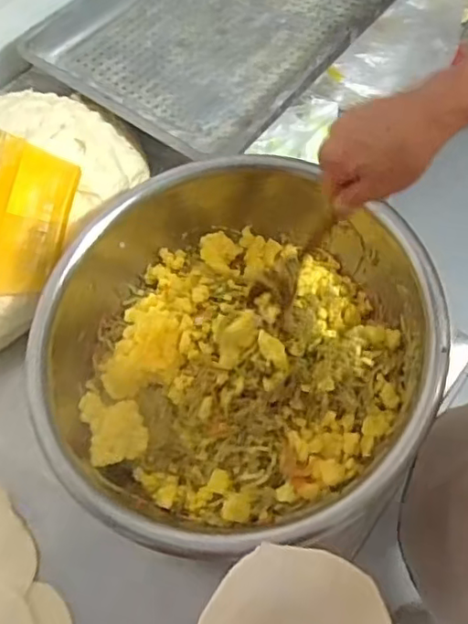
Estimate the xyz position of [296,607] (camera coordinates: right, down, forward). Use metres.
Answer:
(0.042, 0.179, 0.400)

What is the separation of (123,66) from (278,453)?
0.61m

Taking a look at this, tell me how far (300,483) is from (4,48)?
75.8 cm

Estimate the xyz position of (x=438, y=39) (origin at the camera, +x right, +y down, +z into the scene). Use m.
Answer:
(0.402, -0.536, 1.051)

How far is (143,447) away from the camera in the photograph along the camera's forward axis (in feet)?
1.94

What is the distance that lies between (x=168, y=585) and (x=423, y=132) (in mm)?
535

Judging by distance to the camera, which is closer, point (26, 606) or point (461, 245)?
point (26, 606)

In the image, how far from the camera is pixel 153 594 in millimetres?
670

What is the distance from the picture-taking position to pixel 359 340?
61.5 cm

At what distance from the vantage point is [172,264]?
70.7 centimetres

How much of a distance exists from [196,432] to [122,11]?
2.247 ft

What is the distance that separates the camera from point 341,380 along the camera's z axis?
581 mm

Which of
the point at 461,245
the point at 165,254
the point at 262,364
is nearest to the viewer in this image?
the point at 262,364

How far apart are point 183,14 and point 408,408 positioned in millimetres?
710

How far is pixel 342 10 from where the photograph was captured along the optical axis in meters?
0.85

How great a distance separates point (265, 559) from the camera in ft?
1.30

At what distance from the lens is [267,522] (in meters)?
0.55

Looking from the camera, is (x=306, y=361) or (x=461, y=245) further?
(x=461, y=245)

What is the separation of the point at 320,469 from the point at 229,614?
18.3 centimetres

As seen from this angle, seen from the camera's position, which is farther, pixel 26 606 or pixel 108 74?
pixel 108 74

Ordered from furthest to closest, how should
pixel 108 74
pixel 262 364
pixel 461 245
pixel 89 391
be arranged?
pixel 461 245 > pixel 108 74 > pixel 89 391 > pixel 262 364

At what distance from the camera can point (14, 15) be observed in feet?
2.94

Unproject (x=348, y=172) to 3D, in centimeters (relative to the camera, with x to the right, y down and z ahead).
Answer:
(8.6, -10.5, 41.7)
